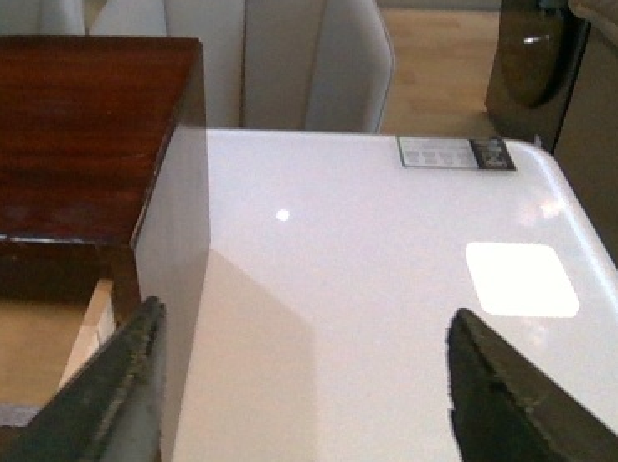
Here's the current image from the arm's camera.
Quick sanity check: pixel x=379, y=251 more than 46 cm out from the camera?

yes

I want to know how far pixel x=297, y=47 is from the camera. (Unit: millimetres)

approximately 1093 mm

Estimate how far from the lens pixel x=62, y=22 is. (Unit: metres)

approximately 1.043 m

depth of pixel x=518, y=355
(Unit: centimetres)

approximately 9.0 cm

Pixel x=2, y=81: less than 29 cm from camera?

no

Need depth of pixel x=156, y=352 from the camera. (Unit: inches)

approximately 3.5 in

